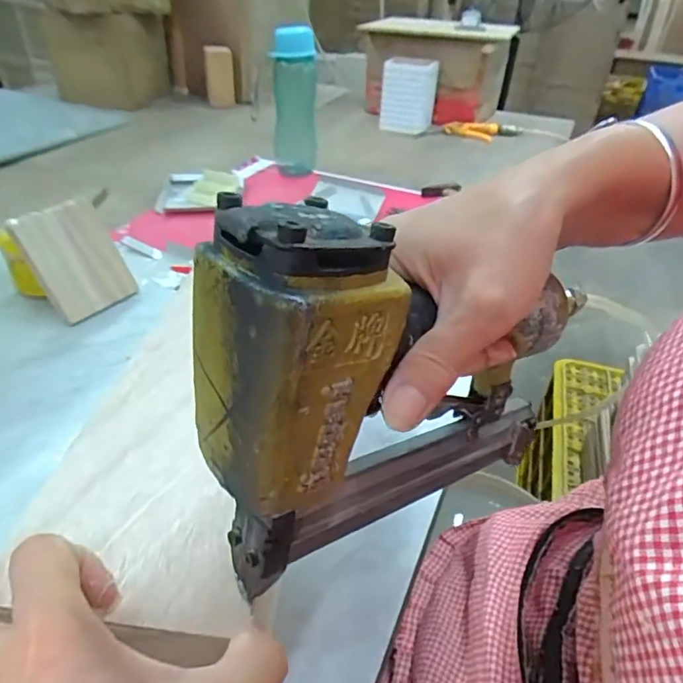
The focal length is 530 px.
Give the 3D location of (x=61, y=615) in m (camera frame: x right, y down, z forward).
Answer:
(-0.096, 0.094, 0.181)

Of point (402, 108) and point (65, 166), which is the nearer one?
point (65, 166)

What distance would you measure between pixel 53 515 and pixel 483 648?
0.864 feet

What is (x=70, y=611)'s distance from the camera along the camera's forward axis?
0.18 m

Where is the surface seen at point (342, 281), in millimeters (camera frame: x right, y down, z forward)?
(0, -18, 160)

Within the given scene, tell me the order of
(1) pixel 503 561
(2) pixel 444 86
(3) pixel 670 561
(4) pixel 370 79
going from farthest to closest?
(4) pixel 370 79
(2) pixel 444 86
(1) pixel 503 561
(3) pixel 670 561

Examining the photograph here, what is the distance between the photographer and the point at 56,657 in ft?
0.56

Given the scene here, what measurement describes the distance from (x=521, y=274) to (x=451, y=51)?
4.098 ft

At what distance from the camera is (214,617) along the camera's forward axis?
9.13 inches

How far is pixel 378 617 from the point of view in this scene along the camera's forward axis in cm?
32.3

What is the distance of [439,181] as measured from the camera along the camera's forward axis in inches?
43.96

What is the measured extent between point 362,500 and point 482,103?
1323mm

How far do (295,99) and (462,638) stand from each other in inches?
36.20

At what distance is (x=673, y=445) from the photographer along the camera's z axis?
0.17 meters

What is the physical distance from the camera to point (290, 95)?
3.166ft

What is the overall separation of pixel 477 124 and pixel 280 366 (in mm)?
1302

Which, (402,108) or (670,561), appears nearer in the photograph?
(670,561)

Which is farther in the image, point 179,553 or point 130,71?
point 130,71

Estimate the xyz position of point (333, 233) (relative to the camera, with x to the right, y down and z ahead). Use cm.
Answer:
(-0.3, -3.3, 16.0)

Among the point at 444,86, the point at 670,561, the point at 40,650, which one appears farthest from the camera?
the point at 444,86

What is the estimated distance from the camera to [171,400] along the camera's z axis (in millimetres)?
340

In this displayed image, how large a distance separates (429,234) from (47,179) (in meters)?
0.91

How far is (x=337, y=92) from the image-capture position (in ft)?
5.32
